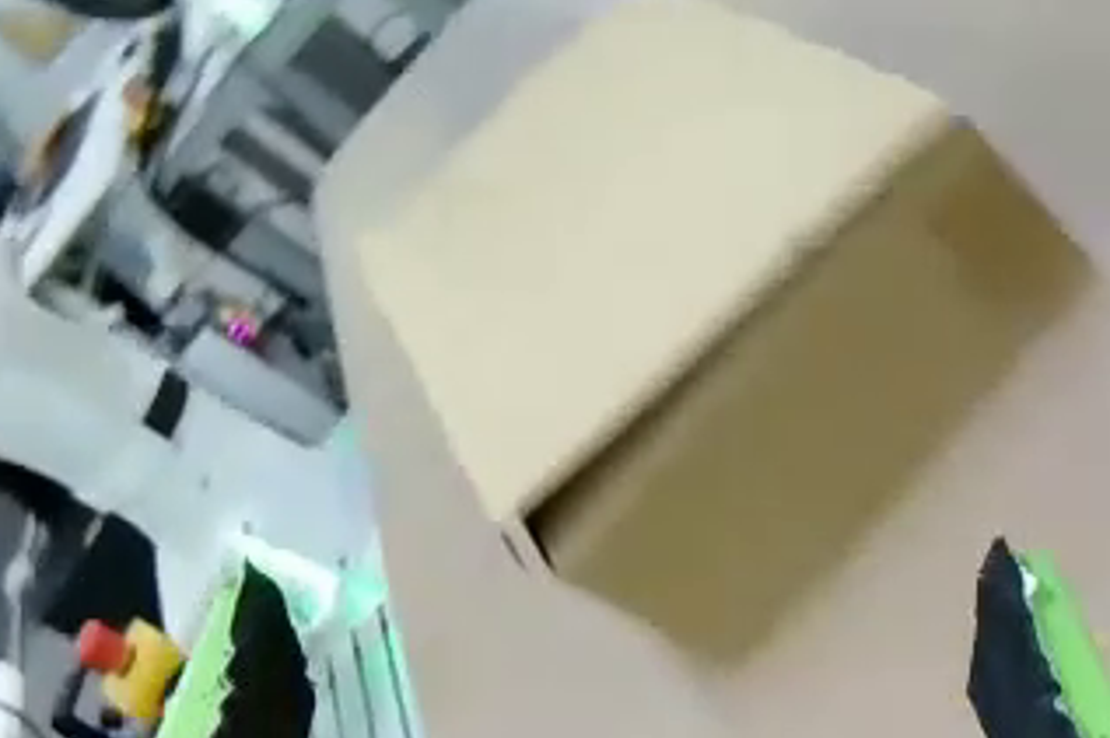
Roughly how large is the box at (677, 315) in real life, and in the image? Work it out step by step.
Actual size ≈ 18.1 cm
Endpoints: (488, 514), (901, 81)
Size in the image = sqrt((901 - 488)^2 + (514 - 81)^2) = 598 px
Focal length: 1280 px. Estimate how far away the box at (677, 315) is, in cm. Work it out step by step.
Distance = focal length * actual size / size in the image = 1280 * 18.1 / 598 = 38.7 cm
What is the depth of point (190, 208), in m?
2.273
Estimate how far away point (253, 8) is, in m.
2.165
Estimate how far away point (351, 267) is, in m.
0.873
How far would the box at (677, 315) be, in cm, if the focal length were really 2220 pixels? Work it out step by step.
Distance = focal length * actual size / size in the image = 2220 * 18.1 / 598 = 67.2 cm
